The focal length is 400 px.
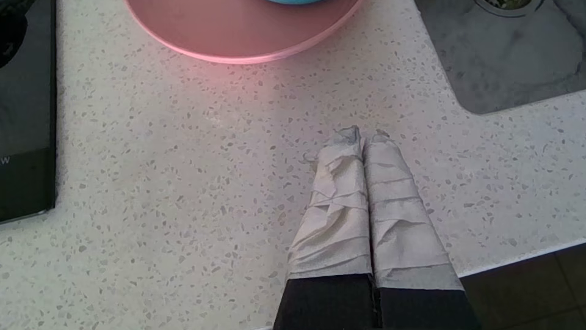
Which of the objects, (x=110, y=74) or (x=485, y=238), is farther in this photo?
(x=110, y=74)

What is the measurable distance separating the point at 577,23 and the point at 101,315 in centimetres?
40.9

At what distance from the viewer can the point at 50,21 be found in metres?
0.335

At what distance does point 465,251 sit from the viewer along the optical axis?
244mm

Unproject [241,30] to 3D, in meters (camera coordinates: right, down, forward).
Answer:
(-0.039, -0.105, 0.311)

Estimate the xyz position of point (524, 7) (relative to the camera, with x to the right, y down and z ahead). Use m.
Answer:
(0.189, -0.128, 0.304)

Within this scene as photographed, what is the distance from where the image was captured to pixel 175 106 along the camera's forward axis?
0.303 metres

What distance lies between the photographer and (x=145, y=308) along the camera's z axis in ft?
0.842

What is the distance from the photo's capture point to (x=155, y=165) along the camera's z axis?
0.288m

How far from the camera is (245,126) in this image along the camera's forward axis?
0.956 feet

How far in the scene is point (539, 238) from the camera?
241 millimetres

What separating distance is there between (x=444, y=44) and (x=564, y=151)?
117 millimetres

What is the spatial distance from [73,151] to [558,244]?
34.1 cm

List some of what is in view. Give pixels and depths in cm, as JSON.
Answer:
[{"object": "pink plate", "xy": [202, 14], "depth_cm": 31.9}]

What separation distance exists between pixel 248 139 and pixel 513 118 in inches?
7.54

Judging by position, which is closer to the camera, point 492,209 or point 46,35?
point 492,209

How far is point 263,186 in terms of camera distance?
0.903 feet
